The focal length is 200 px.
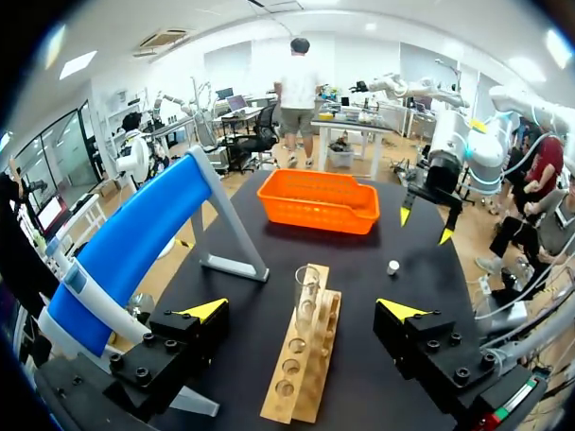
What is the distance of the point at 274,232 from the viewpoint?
506mm

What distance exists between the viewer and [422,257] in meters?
0.401

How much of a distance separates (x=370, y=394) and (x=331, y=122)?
5.643 feet

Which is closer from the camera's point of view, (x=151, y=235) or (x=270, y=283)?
(x=151, y=235)

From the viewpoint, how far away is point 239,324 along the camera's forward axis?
318mm

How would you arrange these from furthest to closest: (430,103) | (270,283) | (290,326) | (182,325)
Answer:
(430,103), (270,283), (290,326), (182,325)

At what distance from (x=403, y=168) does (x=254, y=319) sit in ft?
8.342

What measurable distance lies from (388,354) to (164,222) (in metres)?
0.386

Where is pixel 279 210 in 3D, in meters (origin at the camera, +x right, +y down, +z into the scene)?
(-0.020, -0.013, 0.494)

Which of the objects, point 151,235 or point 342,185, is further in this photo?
point 342,185

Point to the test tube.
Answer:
(305,295)

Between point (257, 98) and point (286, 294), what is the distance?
482.1 centimetres

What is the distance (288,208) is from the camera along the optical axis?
478 mm

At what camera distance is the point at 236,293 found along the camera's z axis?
0.371m

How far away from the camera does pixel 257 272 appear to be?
38.0 cm

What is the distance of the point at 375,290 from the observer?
1.155 ft

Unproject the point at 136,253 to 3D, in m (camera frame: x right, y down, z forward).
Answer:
(-0.157, 0.036, 0.162)

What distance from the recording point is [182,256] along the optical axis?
1.488 meters
